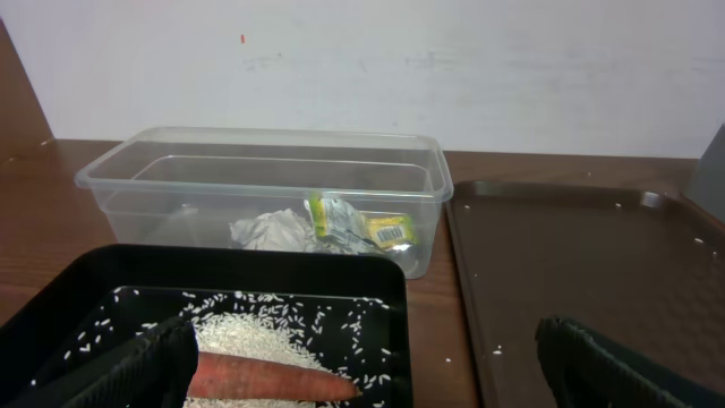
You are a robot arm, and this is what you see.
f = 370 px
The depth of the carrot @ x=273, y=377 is 0.235 meters.
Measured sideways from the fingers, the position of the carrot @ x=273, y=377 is 0.058 meters to the left.
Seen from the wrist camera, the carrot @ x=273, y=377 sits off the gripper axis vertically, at 0.131 meters down.
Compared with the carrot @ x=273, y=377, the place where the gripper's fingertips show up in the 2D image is higher.
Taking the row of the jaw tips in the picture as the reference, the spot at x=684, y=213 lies above it.
